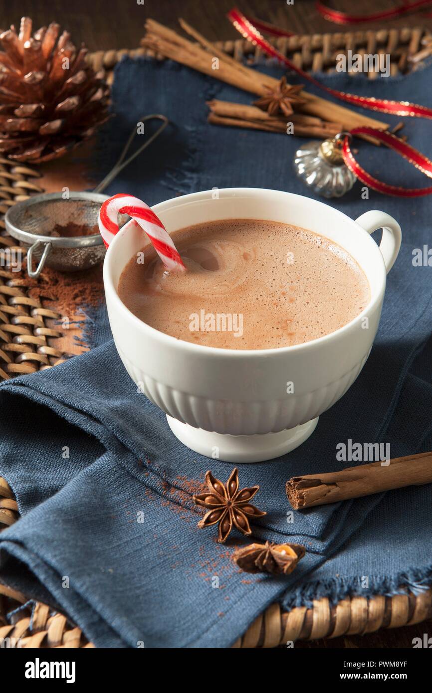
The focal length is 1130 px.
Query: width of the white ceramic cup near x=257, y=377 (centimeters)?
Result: Around 10.0 centimeters, I'd say.
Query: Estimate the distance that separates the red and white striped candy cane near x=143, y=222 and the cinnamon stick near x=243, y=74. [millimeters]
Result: Roughly 210 millimeters in a straight line.
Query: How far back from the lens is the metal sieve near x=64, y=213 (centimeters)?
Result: 54.6 centimeters from the camera.
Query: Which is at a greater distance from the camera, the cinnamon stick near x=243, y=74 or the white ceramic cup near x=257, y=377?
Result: The cinnamon stick is deeper.
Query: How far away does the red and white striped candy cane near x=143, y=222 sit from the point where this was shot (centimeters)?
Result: Looks like 43.3 centimeters.
